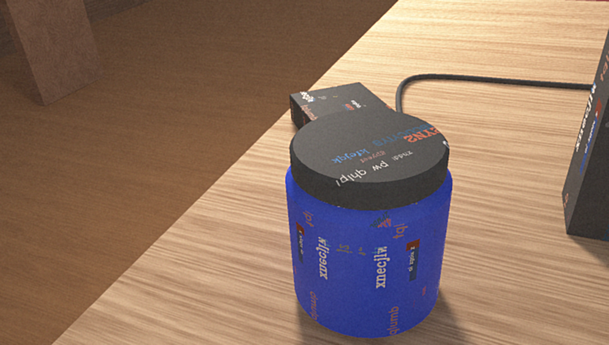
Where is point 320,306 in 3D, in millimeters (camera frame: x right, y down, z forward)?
(8, 69, 248)

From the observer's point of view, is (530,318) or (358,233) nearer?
(358,233)

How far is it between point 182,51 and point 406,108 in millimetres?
3133

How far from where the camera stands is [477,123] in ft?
1.488

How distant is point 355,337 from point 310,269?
0.158 ft

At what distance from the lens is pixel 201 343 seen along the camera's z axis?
0.257 meters

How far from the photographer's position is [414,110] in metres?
0.486

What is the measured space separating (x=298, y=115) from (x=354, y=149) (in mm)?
230

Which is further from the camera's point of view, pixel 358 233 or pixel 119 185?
pixel 119 185

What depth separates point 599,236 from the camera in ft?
1.007

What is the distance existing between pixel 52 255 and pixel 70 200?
1.053 ft

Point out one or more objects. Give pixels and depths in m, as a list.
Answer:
- jar (368, 219): 0.209 m

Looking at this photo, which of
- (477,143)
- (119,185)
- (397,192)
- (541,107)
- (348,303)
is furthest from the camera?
(119,185)

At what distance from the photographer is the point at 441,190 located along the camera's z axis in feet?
0.731

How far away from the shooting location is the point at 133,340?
0.856ft

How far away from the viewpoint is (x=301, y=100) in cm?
45.2

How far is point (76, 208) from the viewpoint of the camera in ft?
5.902

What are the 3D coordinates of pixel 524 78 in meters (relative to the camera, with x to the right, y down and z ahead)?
(0.248, -0.106, 0.540)
